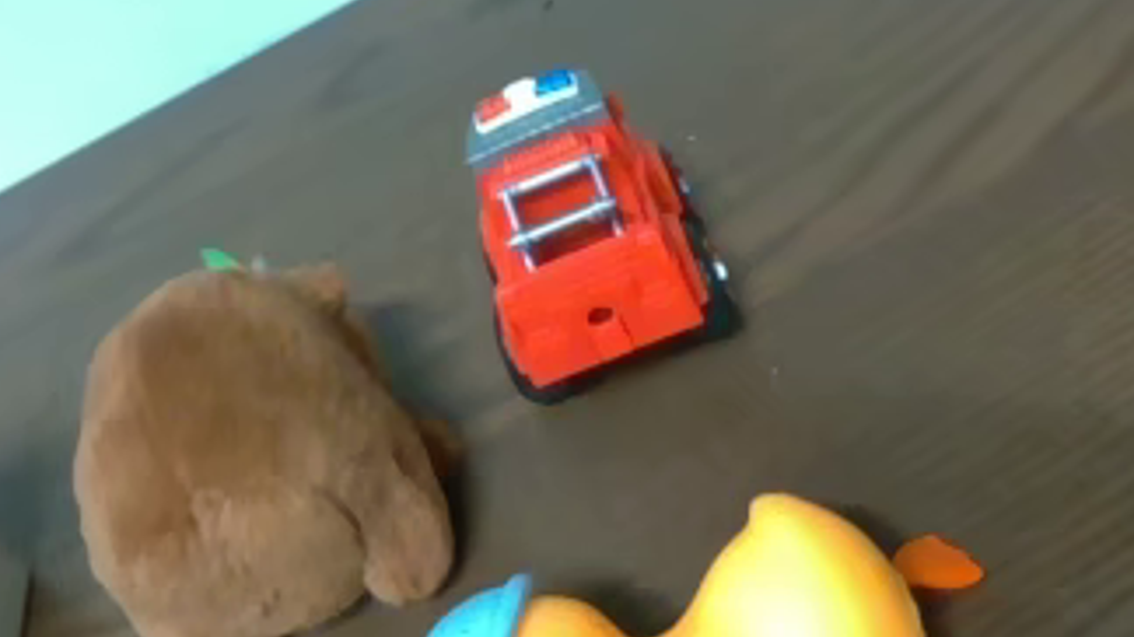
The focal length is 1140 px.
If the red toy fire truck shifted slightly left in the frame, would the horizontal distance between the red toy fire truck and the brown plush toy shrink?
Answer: yes
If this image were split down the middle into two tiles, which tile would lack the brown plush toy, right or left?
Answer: right
